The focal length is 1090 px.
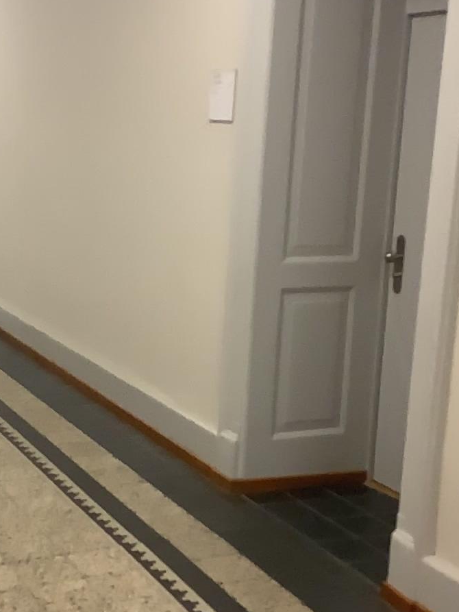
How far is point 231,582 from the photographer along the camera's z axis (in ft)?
11.9

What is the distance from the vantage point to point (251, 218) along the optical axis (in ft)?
14.4

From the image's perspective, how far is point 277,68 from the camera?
4280mm

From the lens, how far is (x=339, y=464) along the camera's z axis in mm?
4760

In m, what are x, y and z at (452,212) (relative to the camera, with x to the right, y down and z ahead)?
(0.67, -0.28, 3.34)

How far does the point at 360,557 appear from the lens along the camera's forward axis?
155 inches

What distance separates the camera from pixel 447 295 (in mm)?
3382

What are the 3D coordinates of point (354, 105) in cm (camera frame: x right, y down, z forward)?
(51, -82, 450)

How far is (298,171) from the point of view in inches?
174

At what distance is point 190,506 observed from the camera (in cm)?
431

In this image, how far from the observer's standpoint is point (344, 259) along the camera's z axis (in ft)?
15.1
